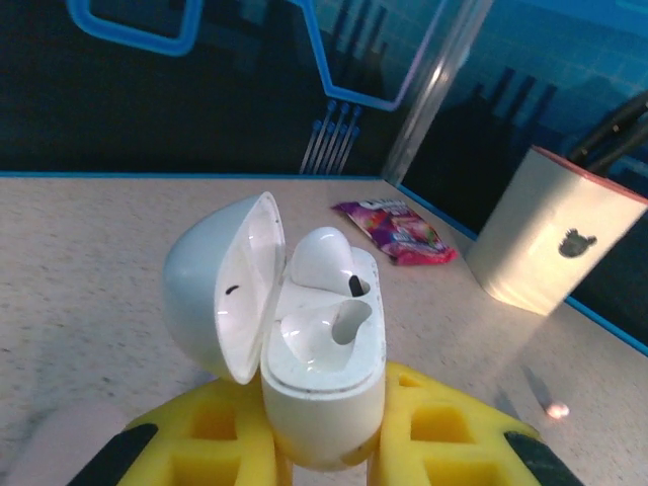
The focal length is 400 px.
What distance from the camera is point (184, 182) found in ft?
1.690

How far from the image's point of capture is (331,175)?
799mm

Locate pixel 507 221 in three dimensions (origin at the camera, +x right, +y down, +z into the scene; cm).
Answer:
(26.7, -3.1, 57.0)

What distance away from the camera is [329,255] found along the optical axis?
0.079 metres

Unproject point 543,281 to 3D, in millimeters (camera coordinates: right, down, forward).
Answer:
(307, 55, 548)

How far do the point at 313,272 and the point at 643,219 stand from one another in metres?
0.769

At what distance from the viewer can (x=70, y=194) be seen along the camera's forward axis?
1.310 ft

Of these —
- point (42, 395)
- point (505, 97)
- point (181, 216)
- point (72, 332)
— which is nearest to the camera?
point (42, 395)

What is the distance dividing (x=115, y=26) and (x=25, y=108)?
0.408 feet

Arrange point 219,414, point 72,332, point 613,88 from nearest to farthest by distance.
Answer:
1. point 219,414
2. point 72,332
3. point 613,88

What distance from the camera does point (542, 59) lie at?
0.710 meters

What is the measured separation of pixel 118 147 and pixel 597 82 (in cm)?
75.4

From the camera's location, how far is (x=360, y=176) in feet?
2.871

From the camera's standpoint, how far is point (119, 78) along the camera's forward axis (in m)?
0.438

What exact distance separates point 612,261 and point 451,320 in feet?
1.332

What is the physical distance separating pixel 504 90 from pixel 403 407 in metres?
0.834

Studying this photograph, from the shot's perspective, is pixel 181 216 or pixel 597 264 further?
pixel 597 264

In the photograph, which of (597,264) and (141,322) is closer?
(141,322)

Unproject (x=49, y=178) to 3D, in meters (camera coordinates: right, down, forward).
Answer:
(-0.288, -0.067, 0.409)

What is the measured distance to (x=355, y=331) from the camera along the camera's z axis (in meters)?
0.074

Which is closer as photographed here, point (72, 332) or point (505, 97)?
point (72, 332)

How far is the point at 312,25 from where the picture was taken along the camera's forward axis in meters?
0.571

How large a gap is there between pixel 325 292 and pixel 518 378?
0.424 m
